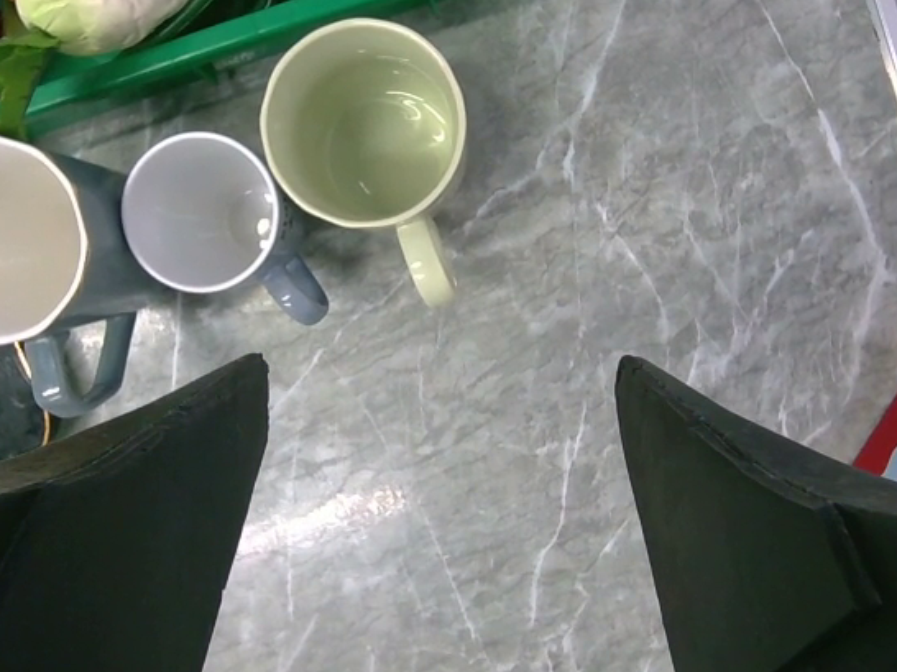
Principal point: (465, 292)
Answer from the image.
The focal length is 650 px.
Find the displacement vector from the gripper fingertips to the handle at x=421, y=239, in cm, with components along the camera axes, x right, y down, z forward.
(-1.3, -4.2, 13.4)
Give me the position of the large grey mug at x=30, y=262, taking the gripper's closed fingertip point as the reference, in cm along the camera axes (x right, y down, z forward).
(-17.9, -3.1, 12.3)
